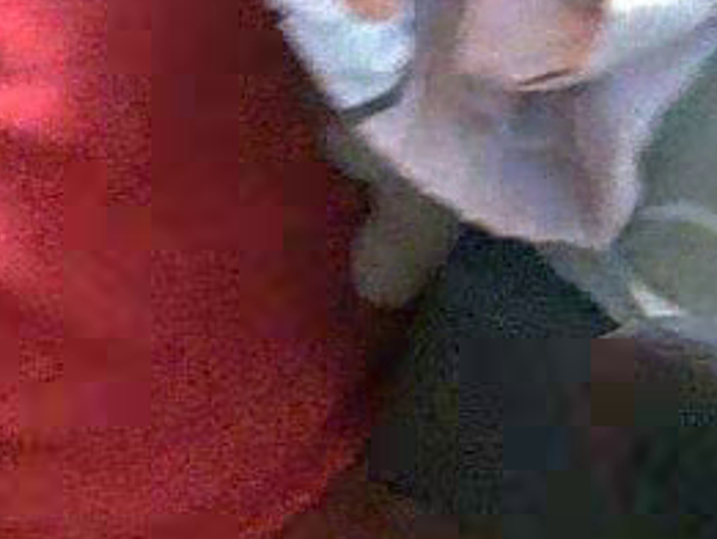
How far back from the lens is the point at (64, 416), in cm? ~51.9 cm
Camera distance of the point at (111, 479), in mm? ~577 mm
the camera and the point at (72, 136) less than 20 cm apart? nope
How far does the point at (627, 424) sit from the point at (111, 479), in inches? ~20.1 in
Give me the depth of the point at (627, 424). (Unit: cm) ~10.2 cm
